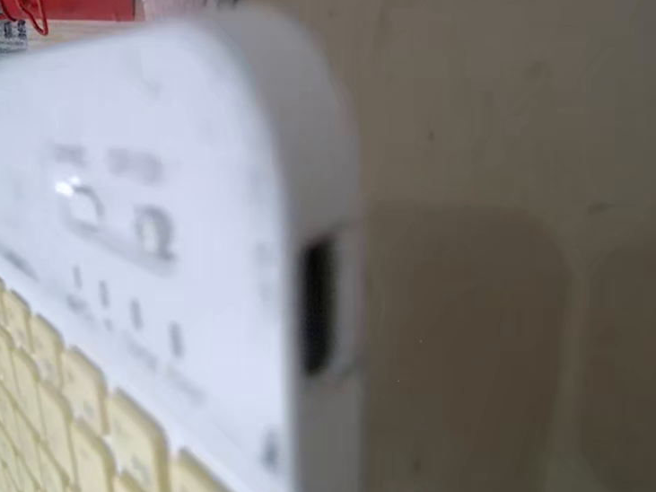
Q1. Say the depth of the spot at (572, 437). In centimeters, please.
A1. 9.1

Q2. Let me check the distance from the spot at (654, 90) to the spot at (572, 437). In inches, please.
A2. 1.7

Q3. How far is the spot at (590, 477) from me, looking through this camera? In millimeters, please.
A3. 88

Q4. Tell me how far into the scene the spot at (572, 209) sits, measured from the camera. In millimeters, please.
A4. 91

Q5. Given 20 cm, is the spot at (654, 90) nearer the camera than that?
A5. Yes.

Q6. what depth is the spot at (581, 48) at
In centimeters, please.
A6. 9.0

